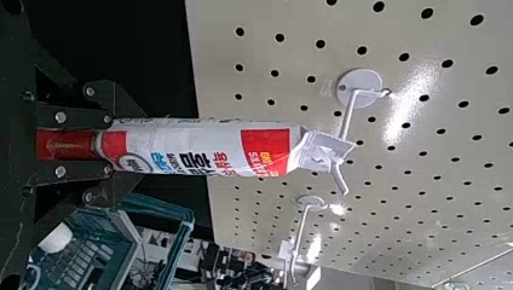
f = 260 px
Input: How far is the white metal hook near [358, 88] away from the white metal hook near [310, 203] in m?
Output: Close to 0.175 m.
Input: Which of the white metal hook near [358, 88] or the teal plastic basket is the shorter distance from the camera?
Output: The white metal hook is closest.
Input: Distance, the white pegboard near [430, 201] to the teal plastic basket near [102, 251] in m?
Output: About 0.482 m.
